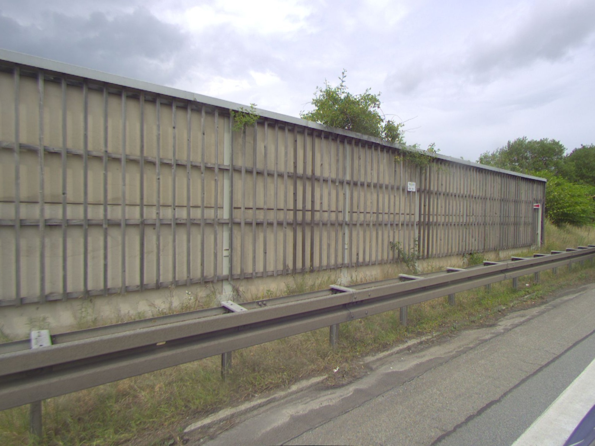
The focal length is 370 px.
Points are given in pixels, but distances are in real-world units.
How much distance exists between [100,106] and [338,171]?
12.8 ft

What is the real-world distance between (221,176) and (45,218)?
85.3 inches

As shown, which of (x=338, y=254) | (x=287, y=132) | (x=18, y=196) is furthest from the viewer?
(x=338, y=254)

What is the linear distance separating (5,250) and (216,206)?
7.64 feet

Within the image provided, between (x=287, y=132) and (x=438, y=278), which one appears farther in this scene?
(x=438, y=278)

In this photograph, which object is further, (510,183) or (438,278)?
(510,183)

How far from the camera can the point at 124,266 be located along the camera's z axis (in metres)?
4.55

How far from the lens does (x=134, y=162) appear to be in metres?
4.70

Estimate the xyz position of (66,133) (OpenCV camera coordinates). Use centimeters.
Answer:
(-255, -96, 419)

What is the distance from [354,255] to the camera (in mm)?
7270

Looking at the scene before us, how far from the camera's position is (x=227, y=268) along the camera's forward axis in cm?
548

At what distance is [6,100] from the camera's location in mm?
3915

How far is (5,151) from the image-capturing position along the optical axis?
154 inches

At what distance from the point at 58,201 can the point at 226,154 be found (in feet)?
7.06

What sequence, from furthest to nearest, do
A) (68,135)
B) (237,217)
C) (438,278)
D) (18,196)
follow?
1. (438,278)
2. (237,217)
3. (68,135)
4. (18,196)

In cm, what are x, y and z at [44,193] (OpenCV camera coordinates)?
(-273, -31, 411)

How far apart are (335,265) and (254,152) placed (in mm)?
2536

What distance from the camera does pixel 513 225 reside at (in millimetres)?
12094

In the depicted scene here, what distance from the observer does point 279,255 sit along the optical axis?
609 cm

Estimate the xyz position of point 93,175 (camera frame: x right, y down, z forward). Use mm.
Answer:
(-2385, -530, 4436)

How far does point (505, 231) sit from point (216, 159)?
33.9 ft

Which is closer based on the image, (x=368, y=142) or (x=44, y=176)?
(x=44, y=176)

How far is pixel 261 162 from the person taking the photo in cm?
584
